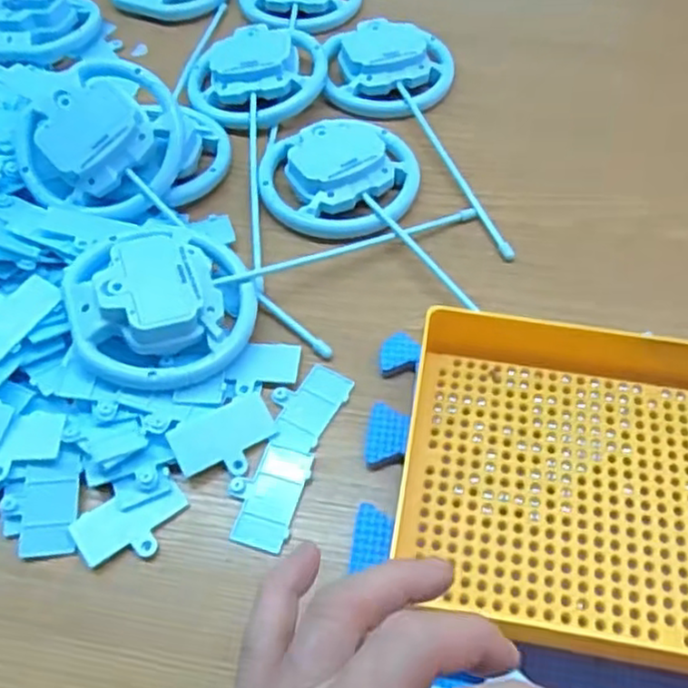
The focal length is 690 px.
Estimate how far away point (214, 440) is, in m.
0.349
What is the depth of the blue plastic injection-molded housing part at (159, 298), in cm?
38.0
